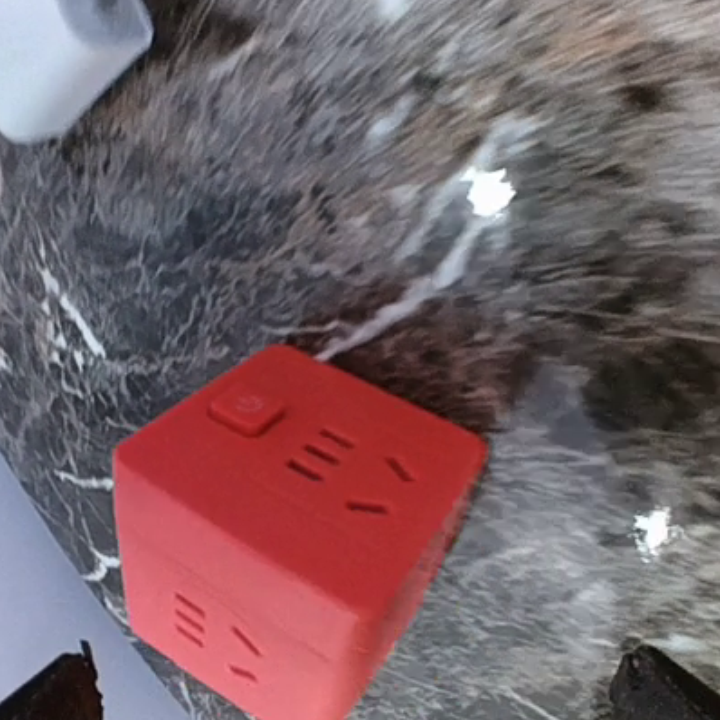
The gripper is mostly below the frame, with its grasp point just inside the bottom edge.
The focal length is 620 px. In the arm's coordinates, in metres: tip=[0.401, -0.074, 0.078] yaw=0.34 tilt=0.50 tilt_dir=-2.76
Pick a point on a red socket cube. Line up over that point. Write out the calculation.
Red socket cube: pixel (293, 538)
Spot straight below the gripper: (417, 617)
Error right in the picture ≈ -0.020 m
Error up in the picture ≈ 0.019 m
Picture right, in the arm's axes = (cos(yaw), sin(yaw)) = (cos(0.34), sin(0.34)) = (0.943, 0.333)
Picture up, in the arm's axes = (-sin(yaw), cos(yaw)) = (-0.333, 0.943)
Move = error right × picture right + error up × picture up = -0.020 × (0.943, 0.333) + 0.019 × (-0.333, 0.943) = (-0.025, 0.011) m
Target = tip + move = (0.401, -0.074) + (-0.025, 0.011) = (0.376, -0.063) m
Length of the move = √((-0.025)² + 0.011²) = 0.027 m
Lined up to begin with (within 0.02 m)? 0.027 ≥ 0.02, so no
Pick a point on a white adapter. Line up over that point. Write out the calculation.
White adapter: pixel (55, 33)
Spot straight below the gripper: (417, 617)
Error right in the picture ≈ -0.097 m
Error up in the picture ≈ 0.110 m
Picture right, in the arm's axes = (cos(yaw), sin(yaw)) = (cos(0.34), sin(0.34)) = (0.943, 0.333)
Picture up, in the arm's axes = (-sin(yaw), cos(yaw)) = (-0.333, 0.943)
Move = error right × picture right + error up × picture up = -0.097 × (0.943, 0.333) + 0.110 × (-0.333, 0.943) = (-0.128, 0.071) m
Target = tip + move = (0.401, -0.074) + (-0.128, 0.071) = (0.273, -0.003) m
Length of the move = √((-0.128)² + 0.071²) = 0.146 m
Lined up to begin with (within 0.02 m)? 0.146 ≥ 0.02, so no
